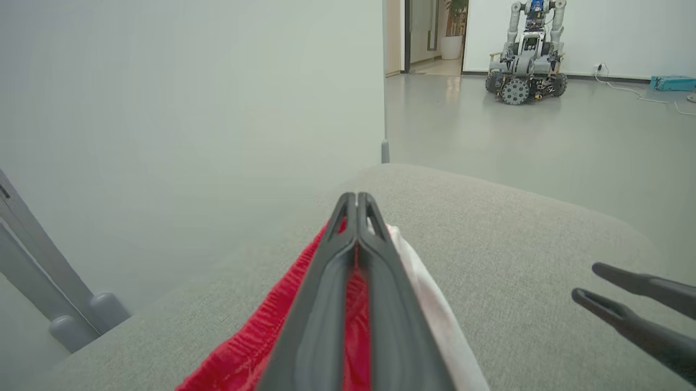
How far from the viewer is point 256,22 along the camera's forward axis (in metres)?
0.575

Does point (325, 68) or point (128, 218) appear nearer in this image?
point (128, 218)

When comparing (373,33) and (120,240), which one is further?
(373,33)

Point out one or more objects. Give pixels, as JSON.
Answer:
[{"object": "floor", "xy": [543, 136]}]

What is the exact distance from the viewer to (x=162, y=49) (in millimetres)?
465

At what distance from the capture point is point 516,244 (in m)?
0.347

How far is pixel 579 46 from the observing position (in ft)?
8.826

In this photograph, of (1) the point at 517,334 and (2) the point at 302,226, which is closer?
(1) the point at 517,334

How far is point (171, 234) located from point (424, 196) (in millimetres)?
533

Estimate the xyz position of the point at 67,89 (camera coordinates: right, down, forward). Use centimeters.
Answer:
(-43.4, -15.1, 38.6)

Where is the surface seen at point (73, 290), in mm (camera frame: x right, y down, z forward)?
(-506, 191, 462)

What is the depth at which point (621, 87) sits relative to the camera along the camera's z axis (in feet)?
8.568

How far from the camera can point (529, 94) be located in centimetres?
248.5

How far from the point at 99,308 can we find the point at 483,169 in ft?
5.582

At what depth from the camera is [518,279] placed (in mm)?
298

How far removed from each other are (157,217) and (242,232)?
207mm

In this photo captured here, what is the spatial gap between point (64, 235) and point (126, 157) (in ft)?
0.547

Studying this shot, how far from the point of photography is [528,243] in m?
0.350
